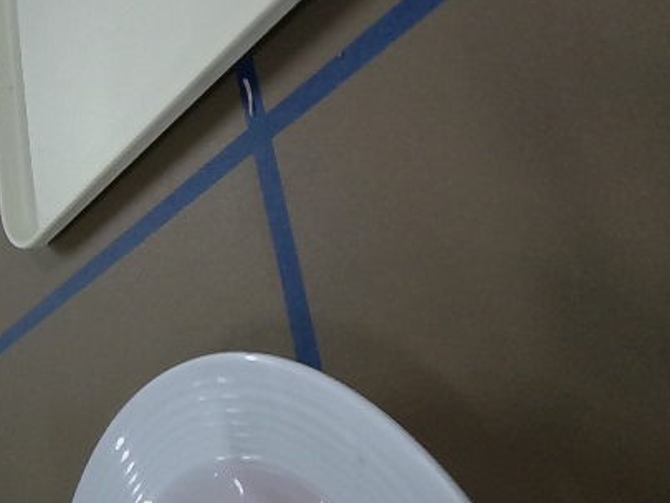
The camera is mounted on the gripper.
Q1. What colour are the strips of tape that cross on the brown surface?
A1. Blue

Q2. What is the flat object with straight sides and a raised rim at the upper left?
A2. A tray

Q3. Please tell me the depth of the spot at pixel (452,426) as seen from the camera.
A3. 200 millimetres

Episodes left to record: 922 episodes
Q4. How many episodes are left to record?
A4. There are 922 episodes left to record.

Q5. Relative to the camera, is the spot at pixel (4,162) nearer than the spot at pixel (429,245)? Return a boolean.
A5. false

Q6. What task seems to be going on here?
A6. Probably moving or arranging tableware

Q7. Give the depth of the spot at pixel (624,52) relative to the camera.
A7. 174 millimetres

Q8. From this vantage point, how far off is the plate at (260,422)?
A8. 206 millimetres

